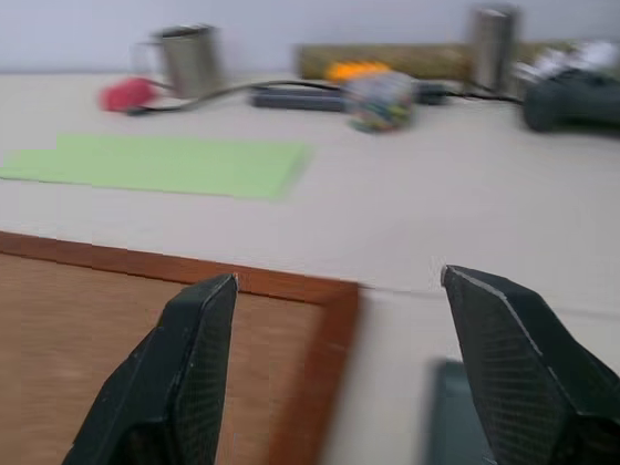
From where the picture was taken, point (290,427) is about 161 mm away.
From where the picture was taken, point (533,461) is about 66 mm away.
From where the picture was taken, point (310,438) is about 157 mm away.
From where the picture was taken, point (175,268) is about 243 mm away.
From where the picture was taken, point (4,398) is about 182 mm away.
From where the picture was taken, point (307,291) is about 220 mm away.
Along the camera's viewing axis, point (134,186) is 354 mm out.
